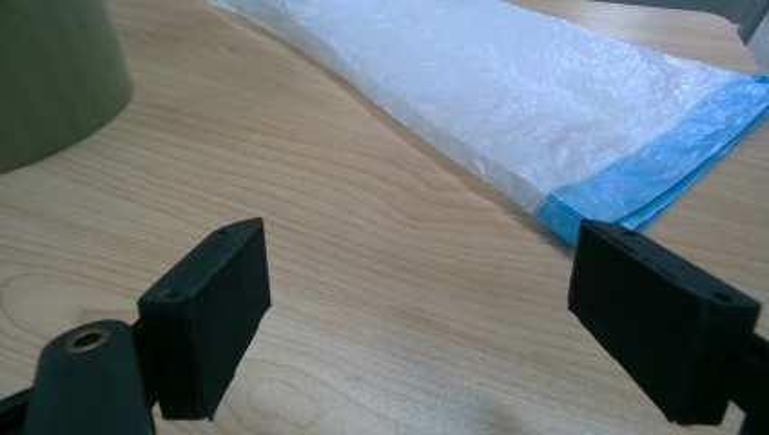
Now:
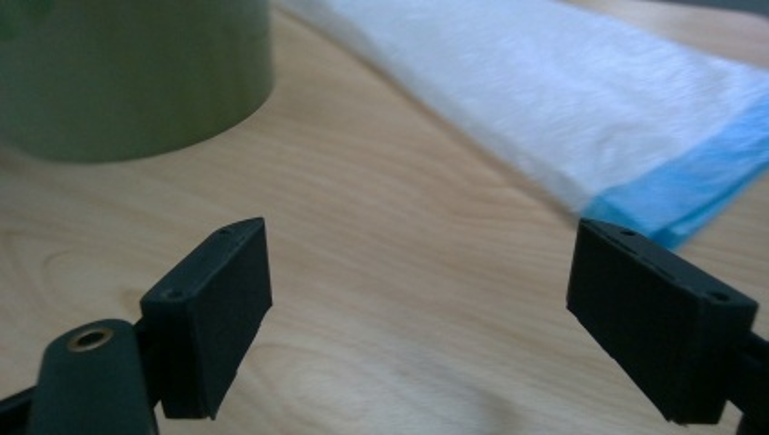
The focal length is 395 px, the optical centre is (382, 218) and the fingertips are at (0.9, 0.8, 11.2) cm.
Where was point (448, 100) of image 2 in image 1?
[409, 107]
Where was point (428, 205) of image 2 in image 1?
[387, 212]
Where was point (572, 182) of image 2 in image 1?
[526, 182]
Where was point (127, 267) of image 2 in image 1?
[85, 287]
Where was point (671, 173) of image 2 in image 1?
[625, 169]
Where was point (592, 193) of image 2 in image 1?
[545, 192]
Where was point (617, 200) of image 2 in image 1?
[570, 198]
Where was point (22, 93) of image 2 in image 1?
out of view
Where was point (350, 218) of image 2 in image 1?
[309, 228]
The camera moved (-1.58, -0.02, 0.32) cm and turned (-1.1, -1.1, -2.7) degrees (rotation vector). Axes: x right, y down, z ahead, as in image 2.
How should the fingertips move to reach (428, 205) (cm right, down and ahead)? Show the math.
In image 1: (387, 212)
Lens distortion: small
With the camera's turn undone = (387, 212) rotated by (1.1, 1.1, 2.7) degrees = (395, 205)
Disparity in x = 395 - 428 = -33 px
Pixels from centre = 395 - 382 = 13 px
Depth = (focal length * move right - pixels from centre * move ahead) / disparity = (395 * (-1.58) - 13 * 0.32) / (-33) = (-624.1 - 4.16) / (-33) = -628.26 / (-33) = 19.0 cm
Right of the camera = (x - centre x) * depth / focal length = (428 - 382) * 19.0 / 395 = 2.2 cm
Down from the camera = (y - centre y) * depth / focal length = (205 - 218) * 19.0 / 395 = -0.6 cm
Offset = (right, down, depth) - fingertips = (2.2, -0.6, 19.0) - (0.9, 0.8, 11.2) = (1.3, -1.4, 7.8) cm
Between the fingers? no
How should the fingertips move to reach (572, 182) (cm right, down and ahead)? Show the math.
In image 1: (526, 182)
Lens distortion: small
With the camera's turn undone = (526, 182) rotated by (1.1, 1.1, 2.7) degrees = (537, 181)
Disparity in x = 537 - 572 = -35 px
Pixels from centre = 537 - 382 = 155 px
Depth = (focal length * move right - pixels from centre * move ahead) / disparity = (395 * (-1.58) - 155 * 0.32) / (-35) = (-624.1 - 49.6) / (-35) = -673.7 / (-35) = 19.2 cm
Right of the camera = (x - centre x) * depth / focal length = (572 - 382) * 19.2 / 395 = 9.2 cm
Down from the camera = (y - centre y) * depth / focal length = (182 - 218) * 19.2 / 395 = -1.7 cm
Offset = (right, down, depth) - fingertips = (9.2, -1.7, 19.2) - (0.9, 0.8, 11.2) = (8.3, -2.5, 8.0) cm
Between the fingers? no
